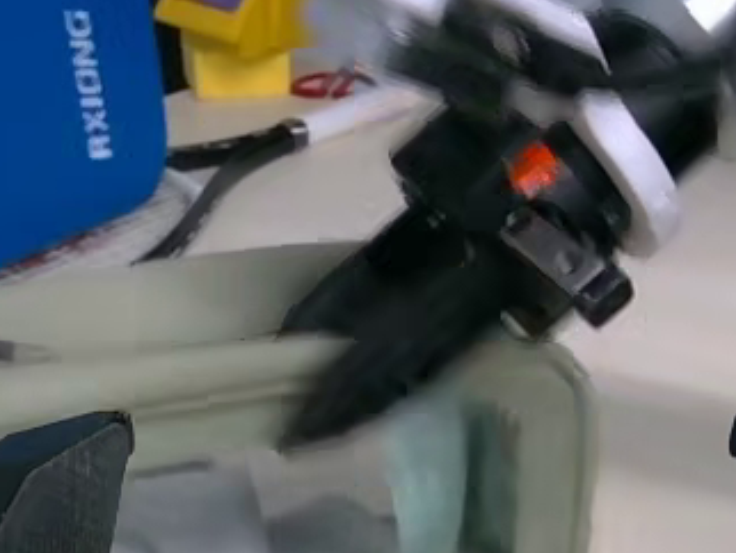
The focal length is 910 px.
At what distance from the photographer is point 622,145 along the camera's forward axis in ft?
0.709

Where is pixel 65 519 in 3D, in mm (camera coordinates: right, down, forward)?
(-27, 22, 79)

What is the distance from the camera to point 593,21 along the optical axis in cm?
24.0

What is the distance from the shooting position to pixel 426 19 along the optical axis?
191mm

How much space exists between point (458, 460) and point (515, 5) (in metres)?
0.117

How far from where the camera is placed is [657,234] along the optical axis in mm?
226

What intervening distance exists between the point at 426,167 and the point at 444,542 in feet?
0.333

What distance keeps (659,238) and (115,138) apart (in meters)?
0.467

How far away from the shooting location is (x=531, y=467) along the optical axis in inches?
10.49

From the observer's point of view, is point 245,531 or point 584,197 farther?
point 245,531

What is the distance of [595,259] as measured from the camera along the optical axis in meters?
0.223

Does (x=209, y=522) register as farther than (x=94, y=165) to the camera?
No

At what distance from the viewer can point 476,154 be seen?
0.726ft

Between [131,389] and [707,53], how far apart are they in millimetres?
167

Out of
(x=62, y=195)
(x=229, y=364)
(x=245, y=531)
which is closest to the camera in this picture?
(x=229, y=364)

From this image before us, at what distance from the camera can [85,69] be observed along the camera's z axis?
1.932 ft

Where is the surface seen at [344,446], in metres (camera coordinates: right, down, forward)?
(-0.007, 0.047, 0.244)

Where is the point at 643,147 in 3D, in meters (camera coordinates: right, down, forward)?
(0.065, -0.030, 0.219)

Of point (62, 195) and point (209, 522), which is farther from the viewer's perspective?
point (62, 195)

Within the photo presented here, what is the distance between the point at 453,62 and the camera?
0.204 m

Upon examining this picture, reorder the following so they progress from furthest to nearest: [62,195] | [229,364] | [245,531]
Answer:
[62,195] → [245,531] → [229,364]

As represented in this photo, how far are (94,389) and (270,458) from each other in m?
0.050

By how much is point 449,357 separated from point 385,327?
0.019 m
